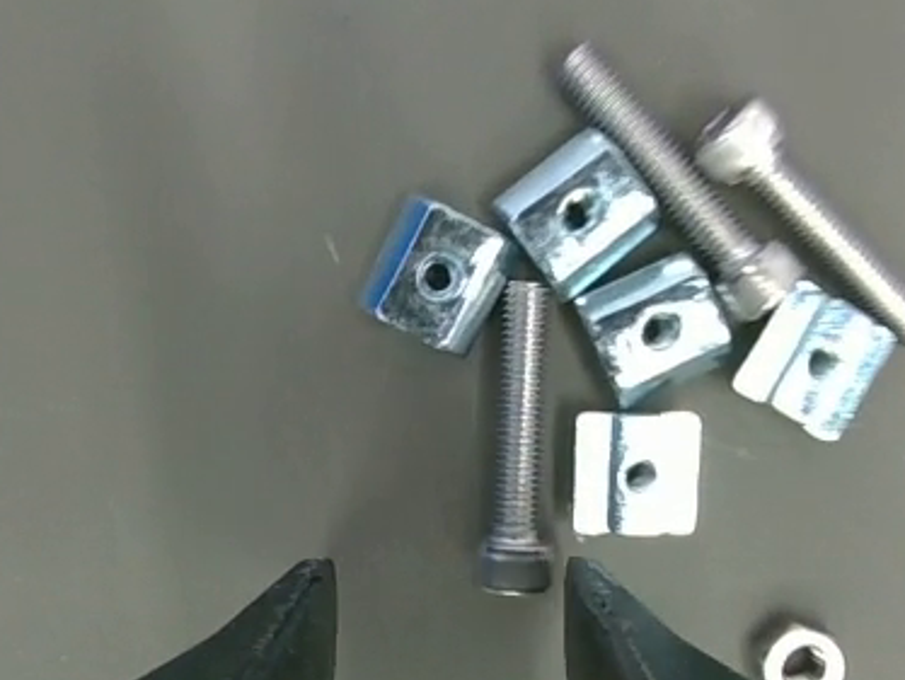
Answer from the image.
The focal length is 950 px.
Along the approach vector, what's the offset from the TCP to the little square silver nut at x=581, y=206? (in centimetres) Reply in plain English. The approach depth from the fingertips to the little square silver nut at x=581, y=206 is about 4.3 centimetres.
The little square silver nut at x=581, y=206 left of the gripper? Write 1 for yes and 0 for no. 0
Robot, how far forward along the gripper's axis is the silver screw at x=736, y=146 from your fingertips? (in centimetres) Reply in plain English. Projected onto the approach axis, the distance from the fingertips to the silver screw at x=736, y=146 comes to 4.4 centimetres.
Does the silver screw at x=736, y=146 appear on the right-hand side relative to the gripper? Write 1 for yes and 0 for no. 1
